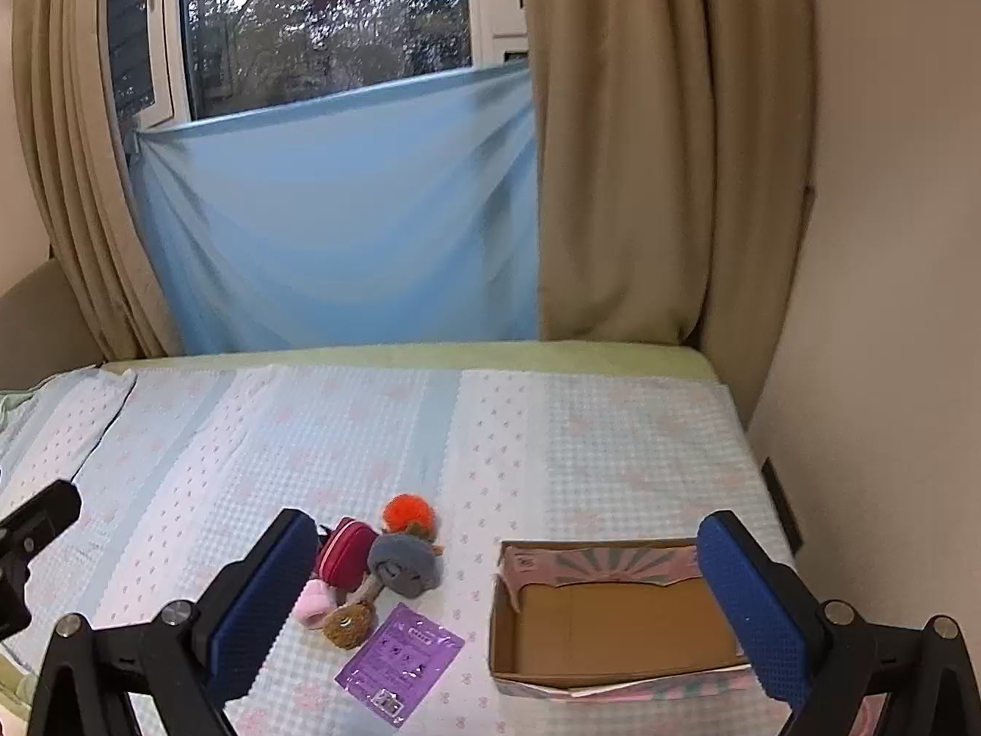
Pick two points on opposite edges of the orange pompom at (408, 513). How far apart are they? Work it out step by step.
Actual size ~ 7.2 cm
Edge pixels: (384, 510), (434, 518)
Size in the image = sqrt((434 - 384)**2 + (518 - 510)**2) = 51 px
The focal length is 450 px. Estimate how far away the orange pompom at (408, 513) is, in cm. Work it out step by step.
Distance = focal length * actual size / size in the image = 450 * 7.2 / 51 = 63.5 cm
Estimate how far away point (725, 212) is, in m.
0.768
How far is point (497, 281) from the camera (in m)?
1.141
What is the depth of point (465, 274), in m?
1.133
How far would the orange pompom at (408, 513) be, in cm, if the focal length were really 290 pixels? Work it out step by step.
Distance = focal length * actual size / size in the image = 290 * 7.2 / 51 = 40.9 cm
